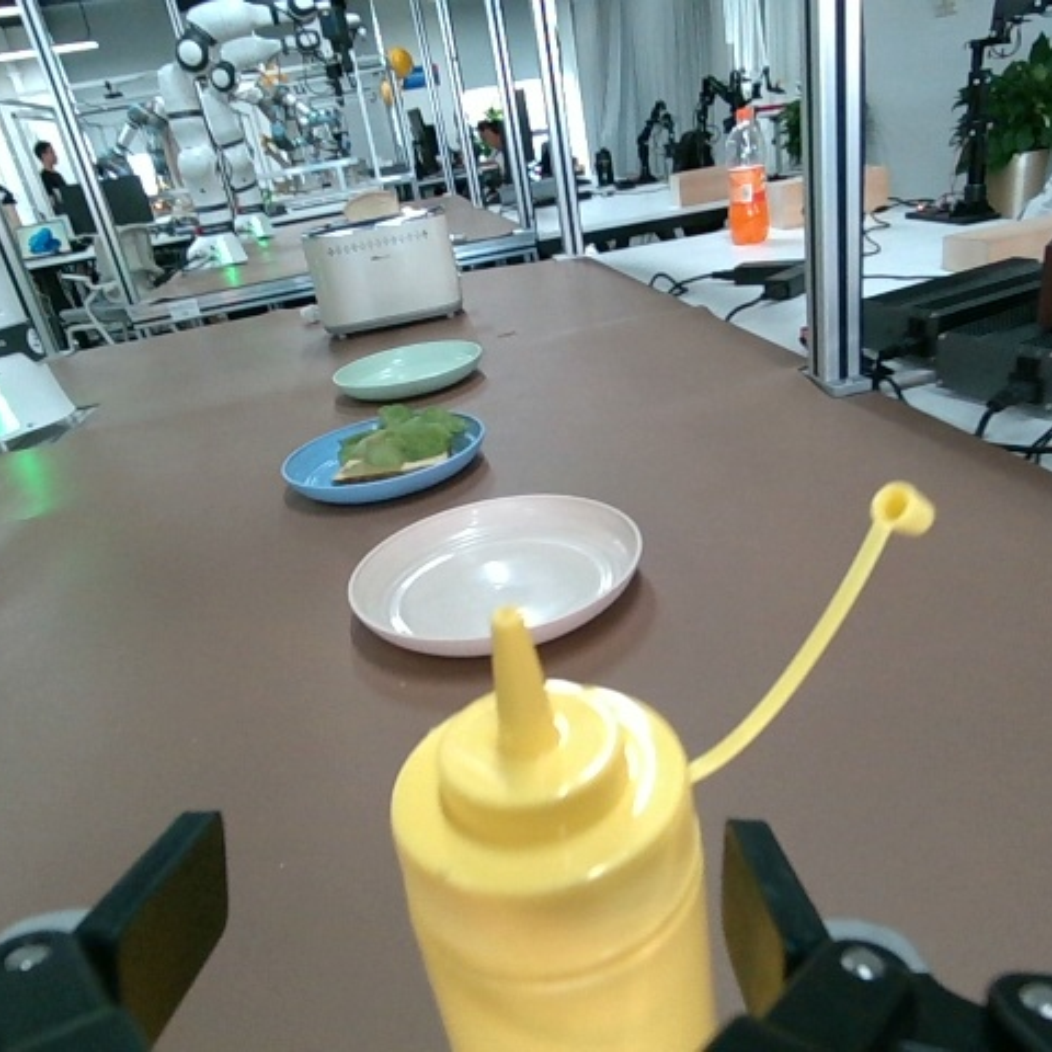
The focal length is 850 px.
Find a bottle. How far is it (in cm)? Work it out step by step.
Position in the image: (544, 820)
Edges: (398, 846), (698, 822)
Apparent size = sqrt((698 - 398)**2 + (846 - 822)**2) = 301 px
Physical size ~ 5.7 cm
Depth = focal length * physical size / apparent size = 850 * 5.7 / 301 = 16.1 cm
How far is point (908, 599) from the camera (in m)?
0.50
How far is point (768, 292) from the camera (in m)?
1.25
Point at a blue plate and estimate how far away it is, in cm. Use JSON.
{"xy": [310, 470], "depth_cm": 82.7}
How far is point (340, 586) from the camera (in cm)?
62.3
